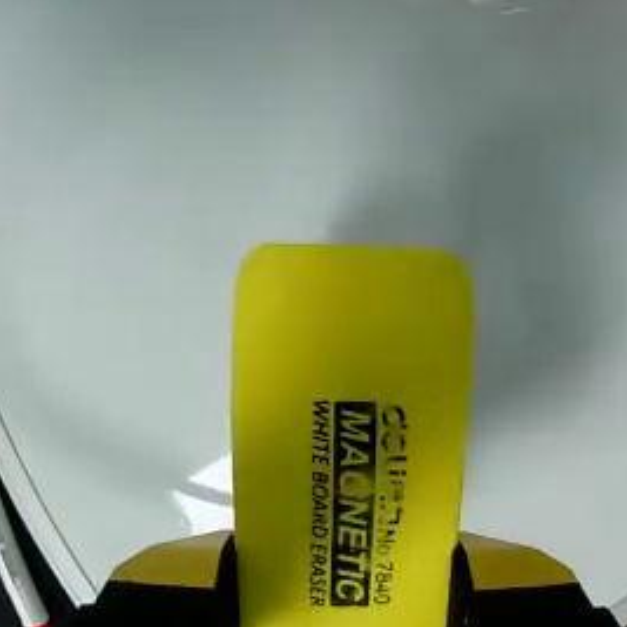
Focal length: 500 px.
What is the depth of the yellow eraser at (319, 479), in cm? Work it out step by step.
True span ≈ 4.4 cm
Edges: (236, 479), (461, 479)
Apparent span = 461 - 236 = 225 px
Depth = focal length × true span / apparent span = 500 × 4.4 / 225 = 9.8 cm
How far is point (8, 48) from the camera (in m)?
0.19
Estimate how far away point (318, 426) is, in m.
0.09
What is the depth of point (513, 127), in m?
0.18
